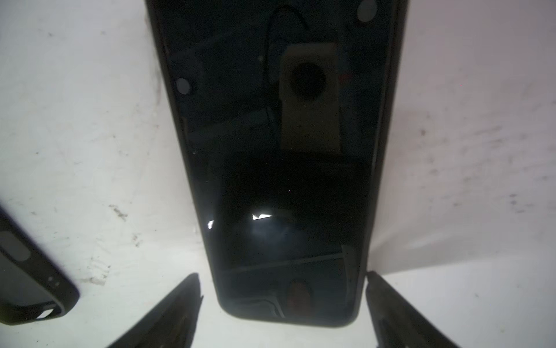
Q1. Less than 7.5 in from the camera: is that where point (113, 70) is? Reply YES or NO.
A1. YES

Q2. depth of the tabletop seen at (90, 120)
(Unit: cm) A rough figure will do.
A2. 9 cm

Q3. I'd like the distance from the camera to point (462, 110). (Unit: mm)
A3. 70 mm

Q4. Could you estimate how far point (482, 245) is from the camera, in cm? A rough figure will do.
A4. 9 cm

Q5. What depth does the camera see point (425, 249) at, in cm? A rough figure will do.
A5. 9 cm

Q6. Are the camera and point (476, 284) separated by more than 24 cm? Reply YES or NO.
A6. NO

